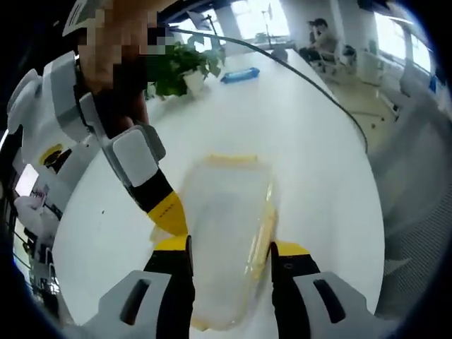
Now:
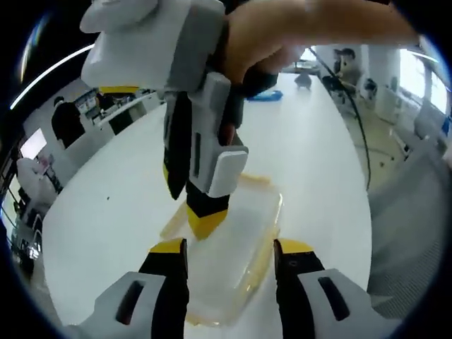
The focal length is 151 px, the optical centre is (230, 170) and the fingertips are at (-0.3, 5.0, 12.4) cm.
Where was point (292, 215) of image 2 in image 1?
[287, 191]
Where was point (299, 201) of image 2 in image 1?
[293, 174]
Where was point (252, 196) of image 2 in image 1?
[242, 177]
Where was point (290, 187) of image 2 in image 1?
[280, 162]
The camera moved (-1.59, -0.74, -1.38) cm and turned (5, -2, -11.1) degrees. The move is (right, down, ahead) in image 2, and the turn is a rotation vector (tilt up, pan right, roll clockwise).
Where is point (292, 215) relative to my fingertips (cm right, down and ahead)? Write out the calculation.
Same point in image 1: (287, 191)
Lens distortion: small
Without the rotation = (287, 191) rotated by (-5, 2, 11.1) degrees = (288, 216)
Disparity in x = 288 - 292 = -4 px, too small to triangulate
Depth by eye: about 21.5 cm
Right of the camera: about 9.8 cm
Down from the camera: about 7.1 cm
Offset = (right, down, depth) - fingertips = (9.8, 7.1, 21.5) - (-0.3, 5.0, 12.4) = (10.1, 2.1, 9.1) cm
Between the fingers? no
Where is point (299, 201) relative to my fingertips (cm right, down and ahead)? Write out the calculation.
Same point in image 1: (293, 174)
Lens distortion: small
Without the rotation = (293, 174) rotated by (-5, 2, 11.1) degrees = (297, 200)
Disparity in x = 297 - 299 = -2 px, too small to triangulate
Depth by eye: about 23.0 cm
Right of the camera: about 11.7 cm
Down from the camera: about 5.2 cm
Offset = (right, down, depth) - fingertips = (11.7, 5.2, 23.0) - (-0.3, 5.0, 12.4) = (12.0, 0.2, 10.6) cm
Between the fingers? no
